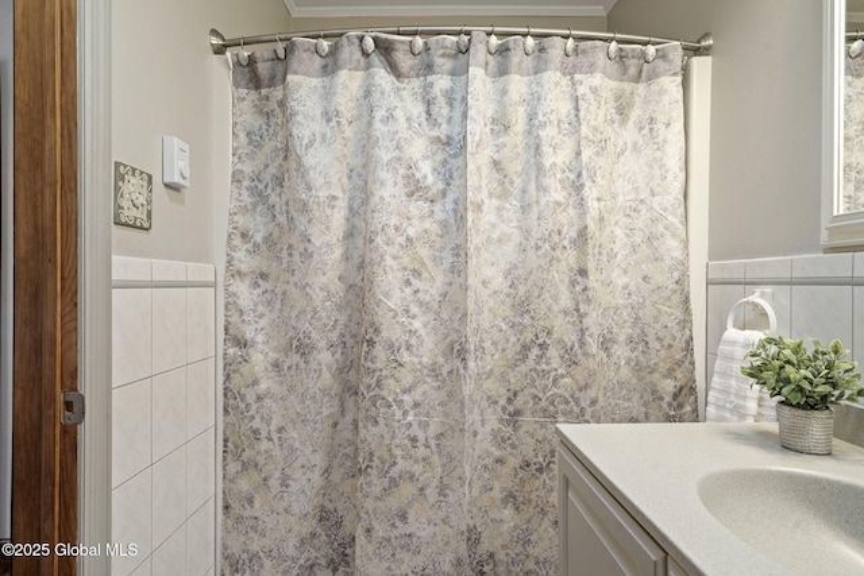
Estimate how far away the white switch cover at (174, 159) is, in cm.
120.3
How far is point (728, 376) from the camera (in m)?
1.110
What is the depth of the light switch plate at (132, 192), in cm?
105.9
